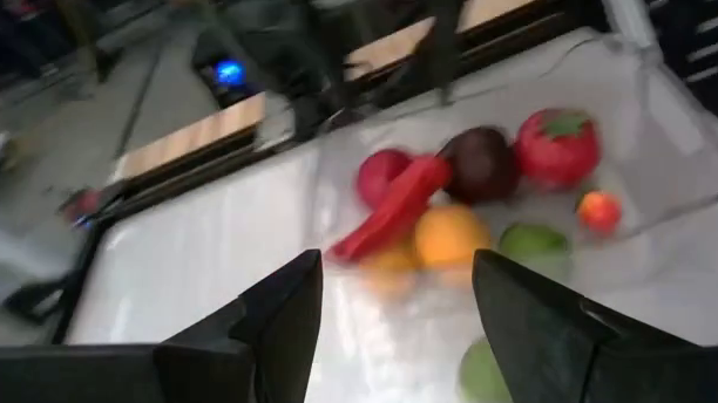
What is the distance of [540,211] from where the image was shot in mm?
335

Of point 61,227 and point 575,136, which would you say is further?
point 61,227

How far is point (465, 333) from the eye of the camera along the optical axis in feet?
0.969

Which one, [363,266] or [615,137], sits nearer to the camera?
[363,266]

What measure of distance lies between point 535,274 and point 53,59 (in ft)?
17.353

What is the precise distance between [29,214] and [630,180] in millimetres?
3314

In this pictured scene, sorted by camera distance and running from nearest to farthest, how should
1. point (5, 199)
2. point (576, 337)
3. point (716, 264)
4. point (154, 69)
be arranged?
point (576, 337), point (716, 264), point (5, 199), point (154, 69)

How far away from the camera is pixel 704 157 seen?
0.310 metres

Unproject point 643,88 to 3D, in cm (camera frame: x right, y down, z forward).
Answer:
(28.6, -11.4, 37.5)

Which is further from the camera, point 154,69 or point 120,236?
point 154,69

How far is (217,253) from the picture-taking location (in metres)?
0.455

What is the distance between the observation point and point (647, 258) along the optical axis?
0.279 metres

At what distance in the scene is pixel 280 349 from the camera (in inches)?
2.77

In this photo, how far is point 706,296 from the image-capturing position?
252 millimetres

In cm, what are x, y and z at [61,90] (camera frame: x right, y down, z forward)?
(-316.4, -117.9, 402.4)

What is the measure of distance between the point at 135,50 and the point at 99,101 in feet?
2.817

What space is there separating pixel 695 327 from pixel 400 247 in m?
0.202

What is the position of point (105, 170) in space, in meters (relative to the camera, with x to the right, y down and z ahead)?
(-1.703, -0.208, 2.537)

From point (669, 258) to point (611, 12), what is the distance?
0.993 ft

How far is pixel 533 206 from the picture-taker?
0.340 metres

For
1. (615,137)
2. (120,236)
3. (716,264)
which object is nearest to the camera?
(716,264)

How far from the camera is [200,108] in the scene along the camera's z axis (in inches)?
102.26

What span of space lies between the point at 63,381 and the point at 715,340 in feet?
1.087
